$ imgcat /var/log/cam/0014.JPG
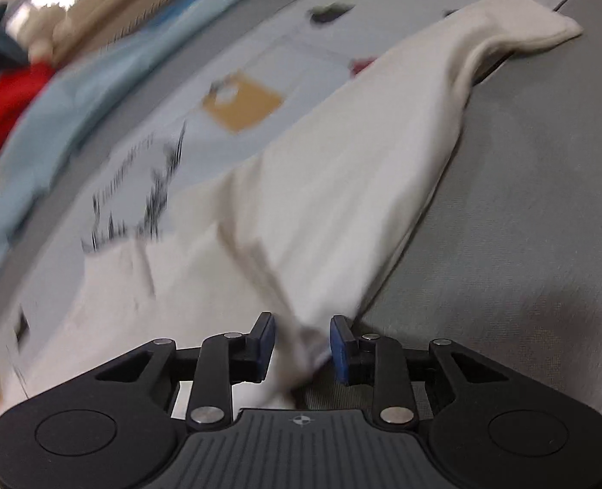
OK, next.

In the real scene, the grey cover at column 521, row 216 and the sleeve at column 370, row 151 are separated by 107 millimeters, point to point.
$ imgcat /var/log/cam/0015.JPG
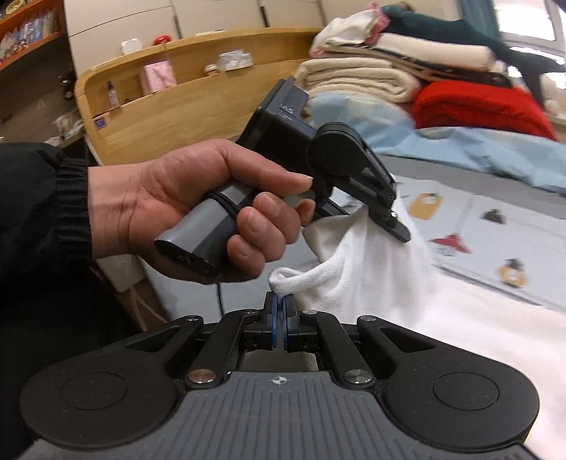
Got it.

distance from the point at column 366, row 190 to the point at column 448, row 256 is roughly 288 millimeters
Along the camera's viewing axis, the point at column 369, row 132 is 918 millimeters out.
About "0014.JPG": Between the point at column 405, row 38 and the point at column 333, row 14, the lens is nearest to the point at column 405, row 38.
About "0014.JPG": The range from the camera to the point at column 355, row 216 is 183 millimeters.
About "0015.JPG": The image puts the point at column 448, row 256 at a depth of 403 millimeters.
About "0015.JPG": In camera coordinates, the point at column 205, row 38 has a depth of 874 millimeters.
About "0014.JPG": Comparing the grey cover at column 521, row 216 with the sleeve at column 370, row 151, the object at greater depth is the sleeve.
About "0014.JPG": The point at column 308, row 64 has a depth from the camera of 288 millimeters.
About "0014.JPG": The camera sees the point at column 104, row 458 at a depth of 39 millimeters.
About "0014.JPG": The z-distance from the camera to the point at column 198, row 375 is 72 millimeters.
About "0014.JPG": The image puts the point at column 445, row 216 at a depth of 173 millimeters.
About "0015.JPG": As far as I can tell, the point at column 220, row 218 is 174 millimeters from the camera.
